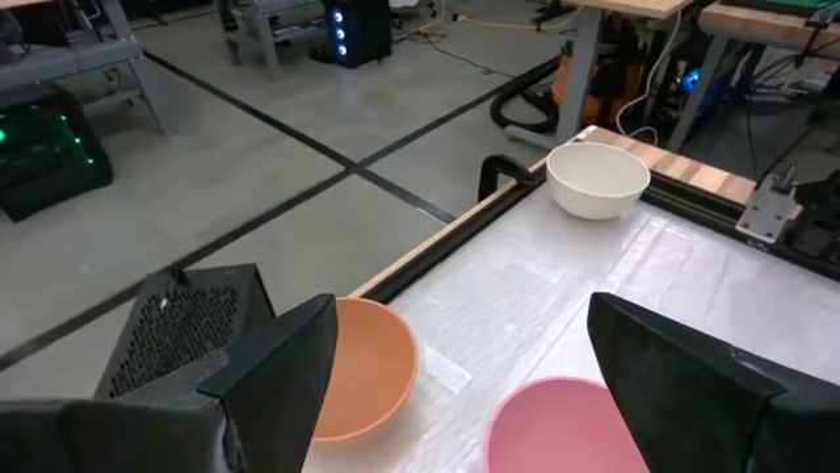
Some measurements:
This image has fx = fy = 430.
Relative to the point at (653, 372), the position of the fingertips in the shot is higher.
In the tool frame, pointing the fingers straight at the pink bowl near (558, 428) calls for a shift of 109 millimetres right and 232 millimetres down.
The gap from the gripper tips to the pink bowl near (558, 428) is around 325 millimetres.
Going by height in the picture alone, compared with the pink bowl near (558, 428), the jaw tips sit higher.
